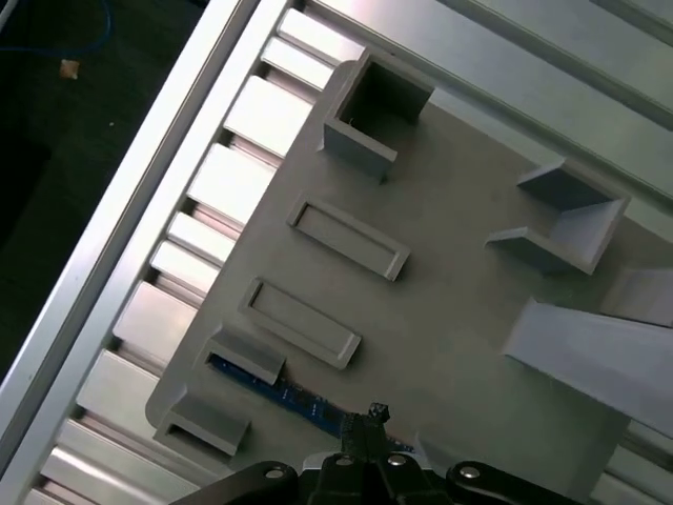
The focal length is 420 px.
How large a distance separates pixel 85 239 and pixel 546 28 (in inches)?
10.26

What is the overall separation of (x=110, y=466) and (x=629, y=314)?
266 millimetres

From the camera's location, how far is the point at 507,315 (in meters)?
0.208

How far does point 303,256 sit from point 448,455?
0.402 feet

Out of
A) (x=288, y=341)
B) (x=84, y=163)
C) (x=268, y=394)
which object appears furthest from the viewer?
(x=84, y=163)

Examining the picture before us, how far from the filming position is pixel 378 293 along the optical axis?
20.6 centimetres

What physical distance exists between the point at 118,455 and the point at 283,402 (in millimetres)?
100

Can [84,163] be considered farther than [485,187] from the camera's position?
Yes

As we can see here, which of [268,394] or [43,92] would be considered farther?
[43,92]

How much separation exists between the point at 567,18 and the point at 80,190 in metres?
1.104

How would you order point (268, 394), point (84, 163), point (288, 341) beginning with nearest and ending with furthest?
point (268, 394)
point (288, 341)
point (84, 163)

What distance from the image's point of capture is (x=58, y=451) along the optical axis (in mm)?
210

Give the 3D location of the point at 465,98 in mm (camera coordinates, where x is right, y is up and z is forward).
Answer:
(67, 83, 214)

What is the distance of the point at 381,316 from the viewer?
0.676 ft

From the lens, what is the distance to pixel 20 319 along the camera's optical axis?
1021 millimetres

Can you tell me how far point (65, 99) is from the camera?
1.026m

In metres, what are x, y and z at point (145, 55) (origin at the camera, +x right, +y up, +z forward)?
(-0.472, 0.505, 1.028)

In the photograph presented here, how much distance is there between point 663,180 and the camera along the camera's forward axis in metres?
0.215

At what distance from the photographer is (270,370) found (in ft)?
0.603

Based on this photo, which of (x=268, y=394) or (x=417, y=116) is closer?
(x=268, y=394)

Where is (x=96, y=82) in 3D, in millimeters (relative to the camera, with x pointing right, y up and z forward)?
(-595, 437, 1027)

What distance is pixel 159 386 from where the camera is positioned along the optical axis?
0.673ft

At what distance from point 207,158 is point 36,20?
1191 mm
